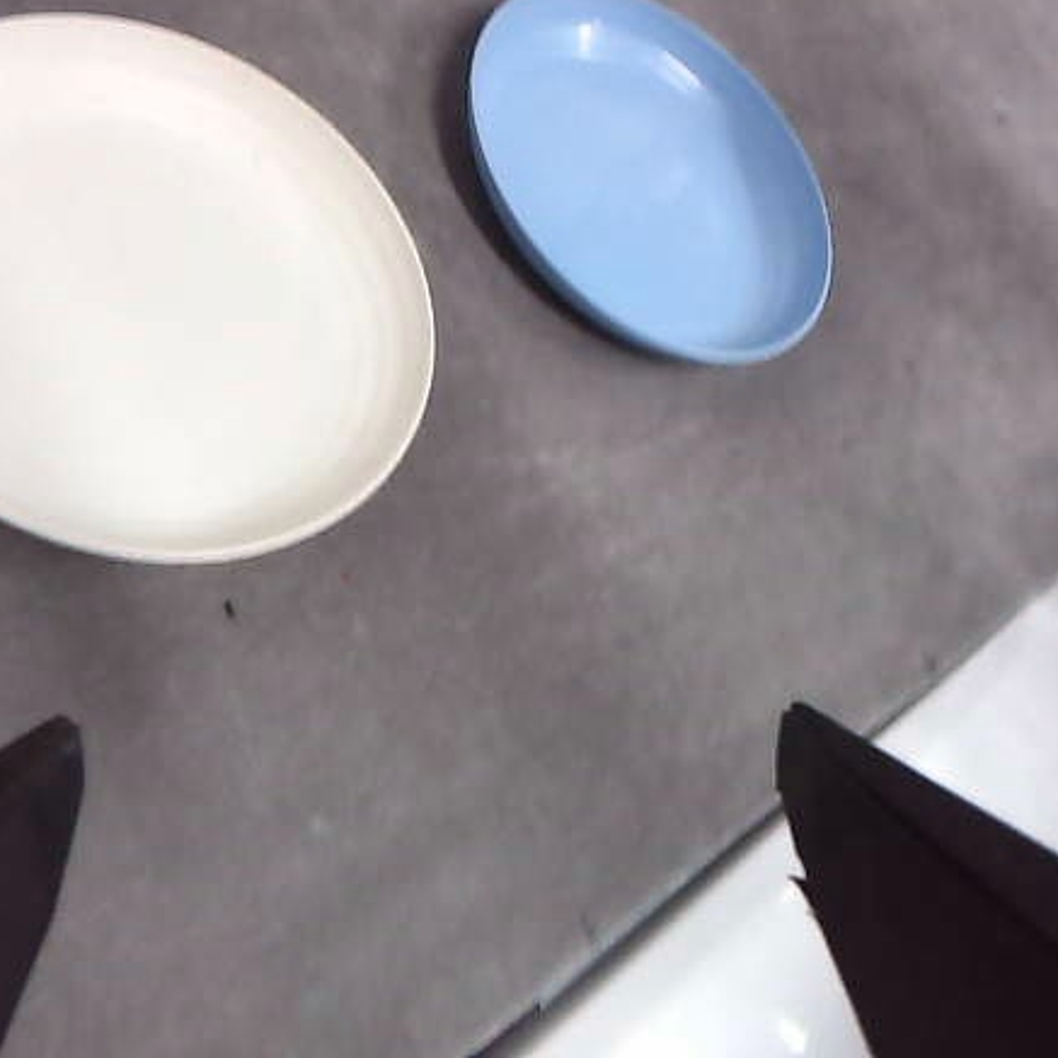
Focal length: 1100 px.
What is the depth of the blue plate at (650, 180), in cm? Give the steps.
True size ≈ 20.2 cm
Opposite edges: (491, 19), (805, 333)
Apparent size = √((805 − 491)² + (333 − 19)²) = 444 px
Depth = focal length × true size ÷ apparent size = 1100 × 20.2 ÷ 444 = 50.0 cm
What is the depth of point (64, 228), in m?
0.381
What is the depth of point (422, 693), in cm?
37.5
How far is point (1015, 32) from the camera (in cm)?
77.5
